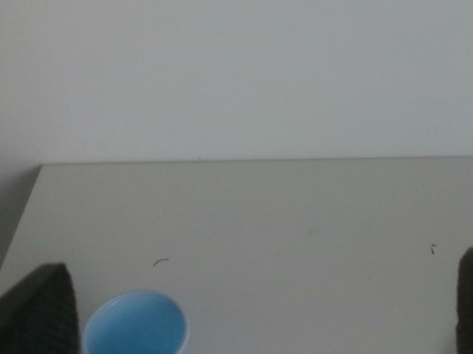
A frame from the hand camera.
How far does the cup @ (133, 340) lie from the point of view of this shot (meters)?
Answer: 0.466 meters
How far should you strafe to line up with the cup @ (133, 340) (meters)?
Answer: left: 0.093 meters
